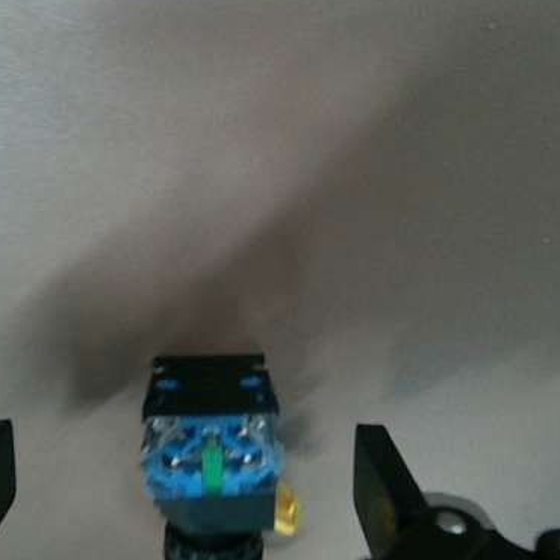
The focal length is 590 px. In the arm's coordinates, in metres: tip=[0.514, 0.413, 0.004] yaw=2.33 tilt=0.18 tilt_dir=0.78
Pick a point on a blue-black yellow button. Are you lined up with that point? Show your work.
Blue-black yellow button: at (211, 442)
Going straight down, the gripper lands at: (190, 438)
Offset right in the image: about 0.006 m
Offset up in the image: about 0.009 m
Image right, in the arm's axes = (cos(yaw), sin(yaw)) = (cos(2.33), sin(2.33)) = (-0.688, 0.725)
Image up, in the arm's axes = (-sin(yaw), cos(yaw)) = (-0.725, -0.688)
Move = offset right * image right + offset up * image up = 0.006 * (-0.688, 0.725) + 0.009 * (-0.725, -0.688) = (-0.011, -0.002) m
Goal = tip + move = (0.514, 0.413) + (-0.011, -0.002) = (0.503, 0.411) m
Distance to move = sqrt((-0.011)^2 + (-0.002)^2) = 0.011 m
Lined up (within 0.02 m)? 0.011 < 0.02, so yes
